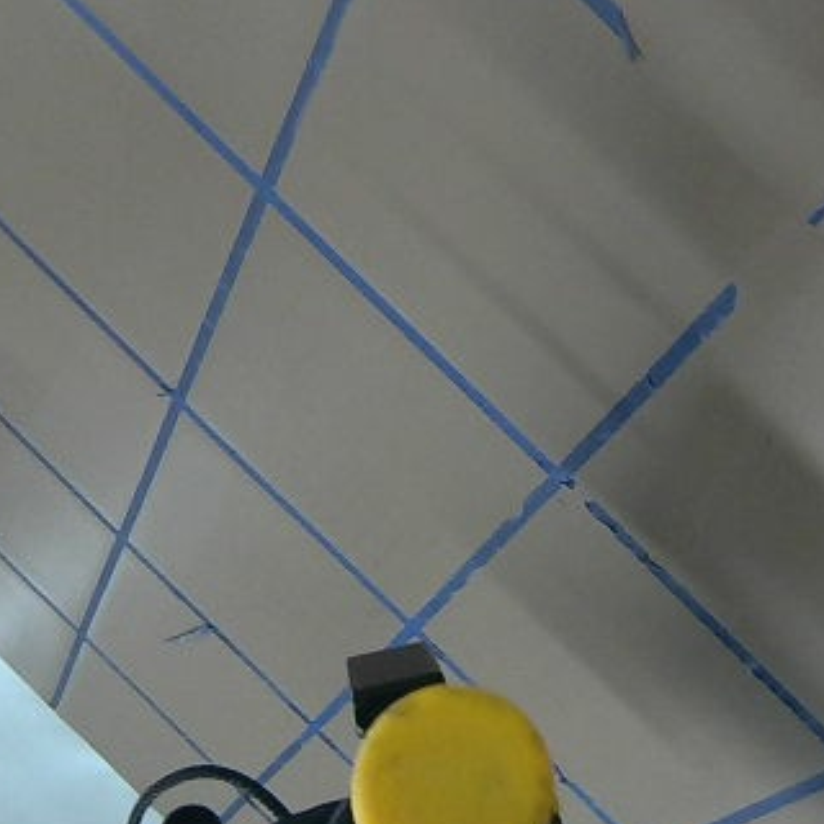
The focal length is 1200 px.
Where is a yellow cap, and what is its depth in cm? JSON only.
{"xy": [454, 773], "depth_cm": 33.9}
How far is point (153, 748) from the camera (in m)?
1.308
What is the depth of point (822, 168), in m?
0.499
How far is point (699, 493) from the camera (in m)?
0.642
